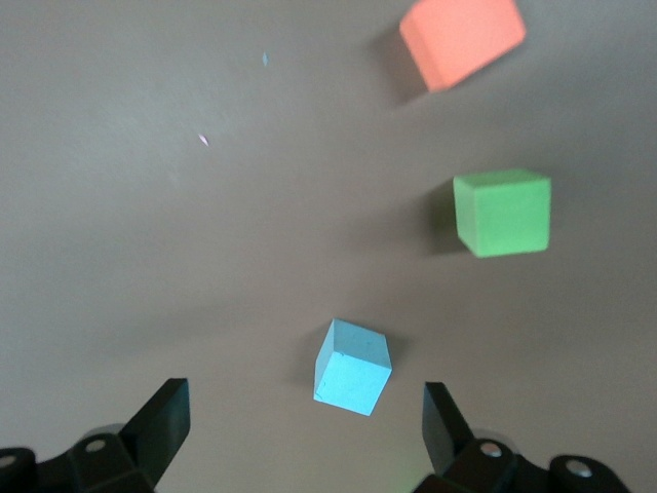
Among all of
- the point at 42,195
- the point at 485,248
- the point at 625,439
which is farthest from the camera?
the point at 625,439

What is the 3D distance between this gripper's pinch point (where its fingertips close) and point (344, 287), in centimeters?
24.8

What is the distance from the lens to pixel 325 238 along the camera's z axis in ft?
1.289

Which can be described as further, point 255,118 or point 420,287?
point 420,287

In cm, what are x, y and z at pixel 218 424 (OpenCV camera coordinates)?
(-13.5, 20.6, 47.0)

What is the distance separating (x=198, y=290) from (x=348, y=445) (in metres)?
0.259

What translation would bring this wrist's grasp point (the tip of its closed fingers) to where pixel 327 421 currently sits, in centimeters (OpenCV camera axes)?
(0.6, 13.9, 30.3)

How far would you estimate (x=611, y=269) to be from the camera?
40.0cm

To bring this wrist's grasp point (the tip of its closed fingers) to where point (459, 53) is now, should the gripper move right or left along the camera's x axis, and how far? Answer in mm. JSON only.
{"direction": "right", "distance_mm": 102}

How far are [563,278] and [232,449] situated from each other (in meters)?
0.424

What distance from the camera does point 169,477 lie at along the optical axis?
19.62 inches

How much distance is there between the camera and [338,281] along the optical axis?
408 mm

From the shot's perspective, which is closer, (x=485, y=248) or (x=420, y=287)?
(x=485, y=248)

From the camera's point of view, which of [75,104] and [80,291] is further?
[80,291]

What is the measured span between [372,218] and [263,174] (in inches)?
4.39

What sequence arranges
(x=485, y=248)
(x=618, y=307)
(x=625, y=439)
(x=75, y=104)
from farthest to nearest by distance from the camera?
(x=625, y=439)
(x=618, y=307)
(x=75, y=104)
(x=485, y=248)

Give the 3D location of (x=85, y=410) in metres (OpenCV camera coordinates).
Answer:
(-0.290, 0.188, 0.465)

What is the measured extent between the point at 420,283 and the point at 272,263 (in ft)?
0.499

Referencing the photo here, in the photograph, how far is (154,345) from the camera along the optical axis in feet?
1.427

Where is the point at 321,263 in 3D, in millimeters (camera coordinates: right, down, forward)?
(-10, 13, 402)

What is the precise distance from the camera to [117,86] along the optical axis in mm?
349

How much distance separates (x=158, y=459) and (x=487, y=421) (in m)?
0.435

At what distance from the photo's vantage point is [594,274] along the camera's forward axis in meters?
0.403

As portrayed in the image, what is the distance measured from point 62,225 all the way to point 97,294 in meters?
0.078

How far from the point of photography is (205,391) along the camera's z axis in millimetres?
455

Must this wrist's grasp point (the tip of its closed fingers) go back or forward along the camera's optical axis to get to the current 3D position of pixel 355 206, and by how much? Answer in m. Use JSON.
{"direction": "forward", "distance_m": 0.218}

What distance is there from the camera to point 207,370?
1.460ft
